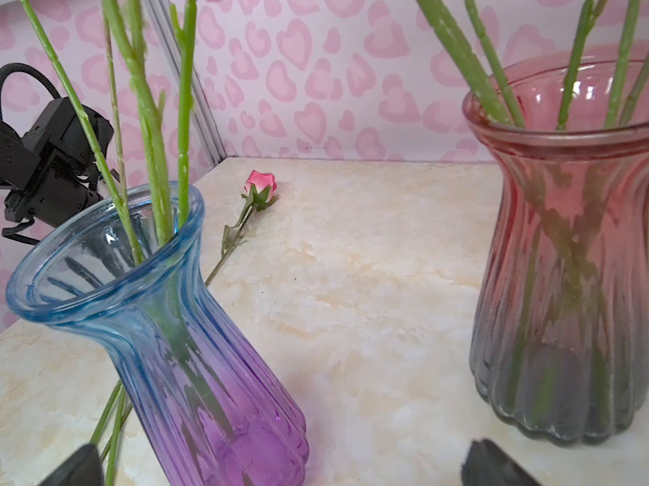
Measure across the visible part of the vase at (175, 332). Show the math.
True span ~ 22.6 cm
Edges: (76, 216), (302, 480)
Apparent span = sqrt((302 - 76)**2 + (480 - 216)**2) = 348 px
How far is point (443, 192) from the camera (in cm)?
52.8
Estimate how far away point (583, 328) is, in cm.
21.3
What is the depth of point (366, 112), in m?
0.66
